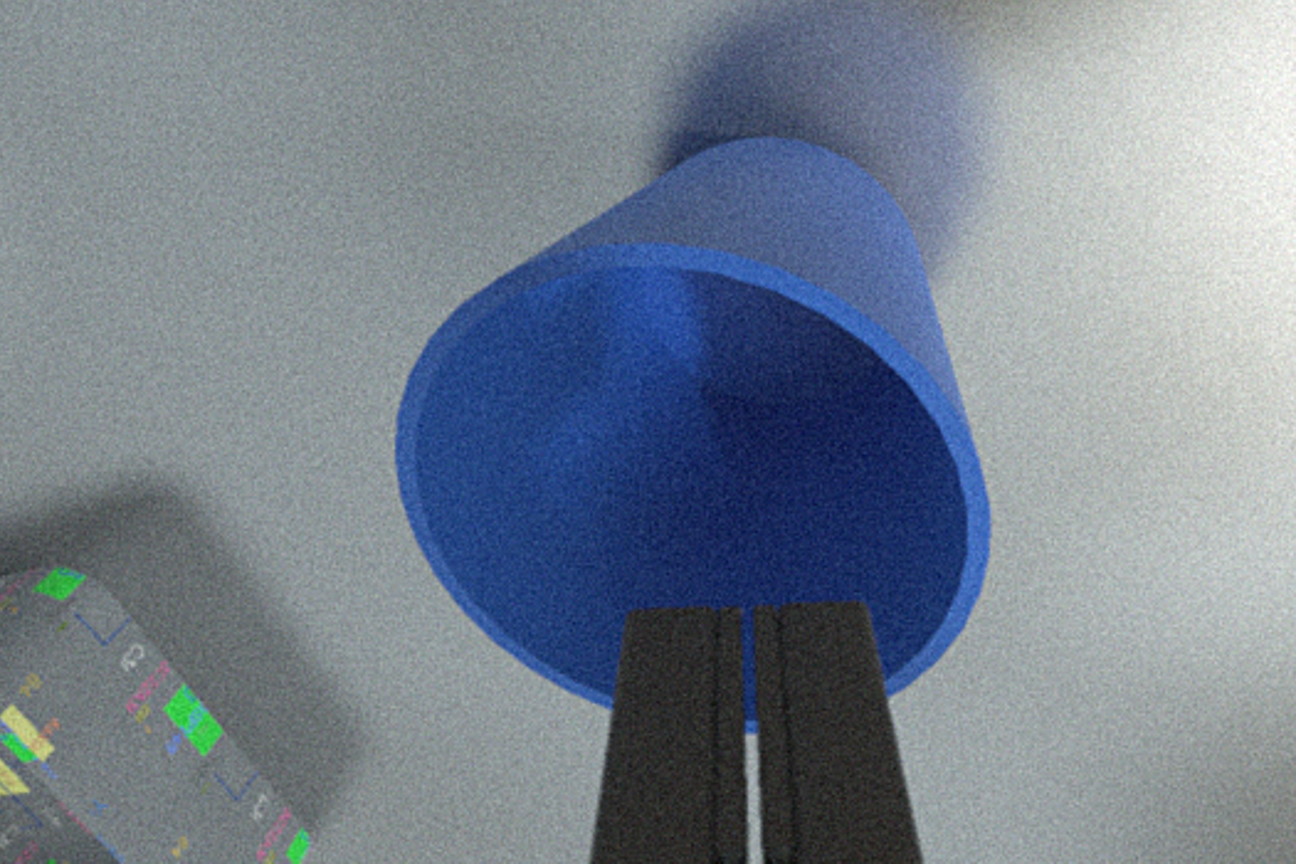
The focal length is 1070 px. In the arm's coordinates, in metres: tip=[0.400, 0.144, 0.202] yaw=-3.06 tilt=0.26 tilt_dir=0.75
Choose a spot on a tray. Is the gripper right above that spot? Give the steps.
Tray: at (99, 741)
Spot straight below the gripper: (862, 225)
Offset right in the picture ~ -0.203 m
Offset up in the picture ~ -0.153 m
Picture right, in the arm's axes = (cos(yaw), sin(yaw)) = (cos(-3.06), sin(-3.06)) = (-0.997, -0.082)
Picture up, in the arm's axes = (-sin(yaw), cos(yaw)) = (0.082, -0.997)
Move = offset right * picture right + offset up * picture up = -0.203 * (-0.997, -0.082) + (-0.153) * (0.082, -0.997) = (0.190, 0.169) m
New position = tip + move = (0.400, 0.144) + (0.190, 0.169) = (0.590, 0.313) m
Distance to move = sqrt(0.190**2 + 0.169**2) = 0.254 m
Lined up (within 0.02 m)? 0.254 >= 0.02, so no
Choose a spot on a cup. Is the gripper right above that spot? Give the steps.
Cup: at (702, 423)
Spot straight below the gripper: (862, 225)
Offset right in the picture ~ -0.031 m
Offset up in the picture ~ -0.041 m
Picture right, in the arm's axes = (cos(yaw), sin(yaw)) = (cos(-3.06), sin(-3.06)) = (-0.997, -0.082)
Picture up, in the arm's axes = (-sin(yaw), cos(yaw)) = (0.082, -0.997)
Move = offset right * picture right + offset up * picture up = -0.031 * (-0.997, -0.082) + (-0.041) * (0.082, -0.997) = (0.028, 0.043) m
New position = tip + move = (0.400, 0.144) + (0.028, 0.043) = (0.428, 0.187) m
Distance to move = sqrt(0.028**2 + 0.043**2) = 0.051 m
Lined up (within 0.02 m)? 0.051 >= 0.02, so no
